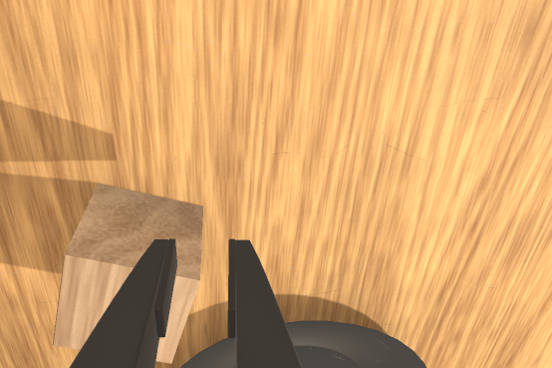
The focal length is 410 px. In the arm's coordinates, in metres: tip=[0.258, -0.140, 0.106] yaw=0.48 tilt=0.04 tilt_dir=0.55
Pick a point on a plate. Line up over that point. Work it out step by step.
Plate: at (327, 365)
Going straight down, the gripper lands at: (206, 164)
Offset right in the image ≈ 0.076 m
Offset up in the image ≈ -0.150 m
Image right, in the arm's axes = (cos(yaw), sin(yaw)) = (cos(0.48), sin(0.48)) = (0.887, 0.462)
Image up, in the arm's axes = (-sin(yaw), cos(yaw)) = (-0.462, 0.887)
Move = offset right × image right + offset up × image up = 0.076 × (0.887, 0.462) + (-0.150) × (-0.462, 0.887) = (0.137, -0.098) m
New position = tip + move = (0.258, -0.140) + (0.137, -0.098) = (0.395, -0.238) m
Length of the move = √(0.137² + (-0.098)²) = 0.168 m
Lined up before moving (within 0.02 m)? 0.168 ≥ 0.02, so no
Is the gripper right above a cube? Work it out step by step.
Cube: at (116, 253)
Going straight down, the gripper lands at: (206, 164)
Offset right in the image ≈ -0.037 m
Offset up in the image ≈ -0.015 m
Image right, in the arm's axes = (cos(yaw), sin(yaw)) = (cos(0.48), sin(0.48)) = (0.887, 0.462)
Image up, in the arm's axes = (-sin(yaw), cos(yaw)) = (-0.462, 0.887)
Move = offset right × image right + offset up × image up = -0.037 × (0.887, 0.462) + (-0.015) × (-0.462, 0.887) = (-0.026, -0.030) m
New position = tip + move = (0.258, -0.140) + (-0.026, -0.030) = (0.232, -0.170) m
Length of the move = √((-0.026)² + (-0.030)²) = 0.040 m
Lined up (within 0.02 m)? 0.040 ≥ 0.02, so no
